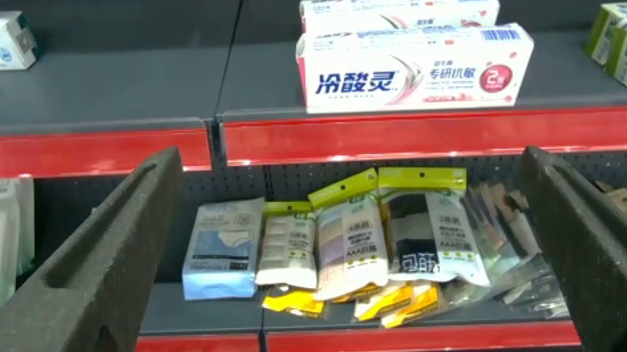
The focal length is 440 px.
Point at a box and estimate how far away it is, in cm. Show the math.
Location: (432, 68)
Edges: (301, 73), (527, 64)
Size in the image = √((527 − 301)² + (73 − 64)²) = 226 px
True size ≈ 18.1 cm
Distance = focal length × true size ÷ size in the image = 440 × 18.1 ÷ 226 = 35.2 cm
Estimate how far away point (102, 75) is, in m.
0.449
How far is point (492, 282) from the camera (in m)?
0.673
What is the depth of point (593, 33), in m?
0.448
